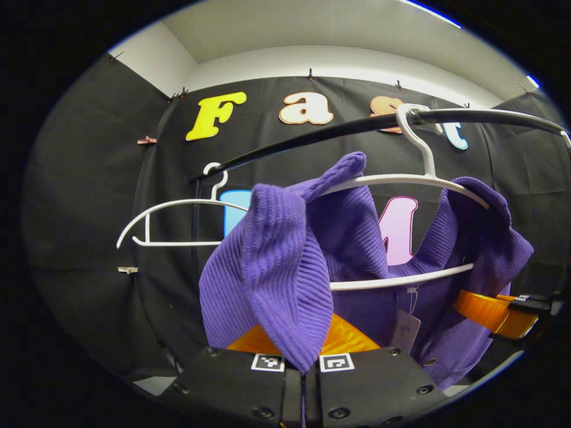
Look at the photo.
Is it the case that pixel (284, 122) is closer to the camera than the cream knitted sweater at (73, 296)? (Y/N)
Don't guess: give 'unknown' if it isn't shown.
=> unknown
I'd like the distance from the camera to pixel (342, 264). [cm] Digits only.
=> 15.9
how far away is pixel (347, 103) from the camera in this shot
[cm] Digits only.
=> 72.0
